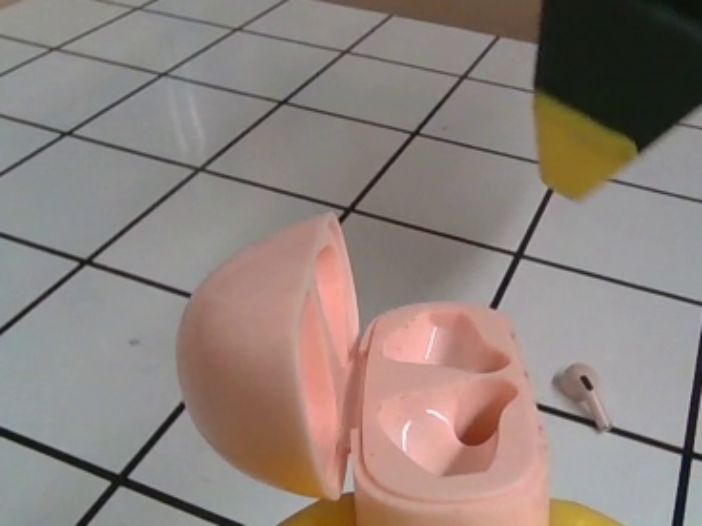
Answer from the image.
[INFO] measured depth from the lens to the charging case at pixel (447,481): 7.1cm
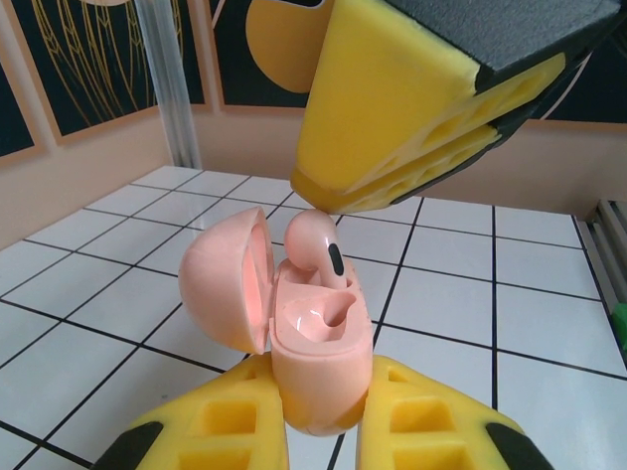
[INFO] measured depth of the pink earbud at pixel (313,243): 9.3cm
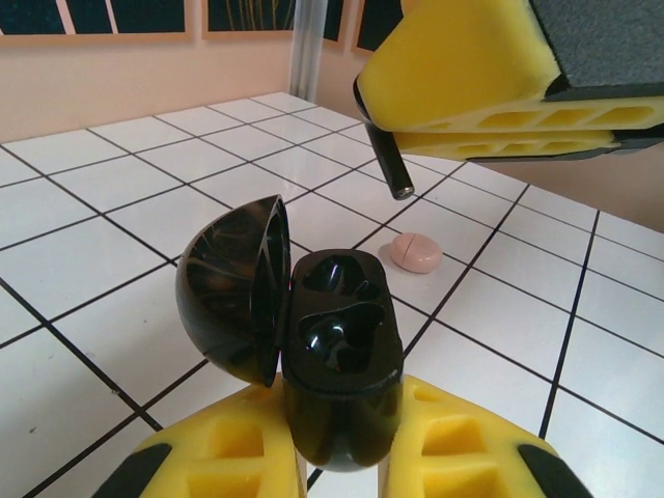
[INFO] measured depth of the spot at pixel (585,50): 6.8cm
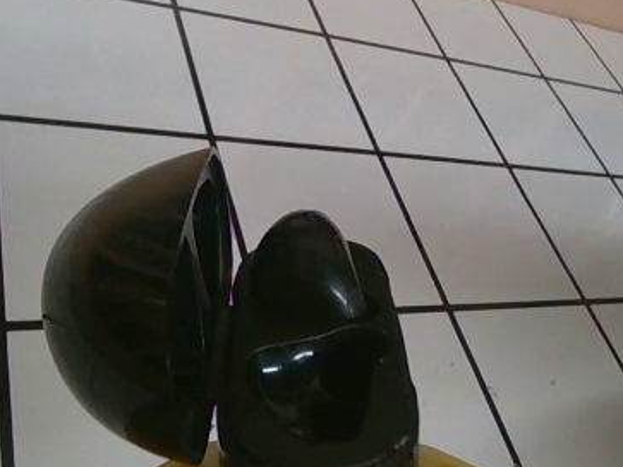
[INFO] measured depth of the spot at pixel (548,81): 53.3cm
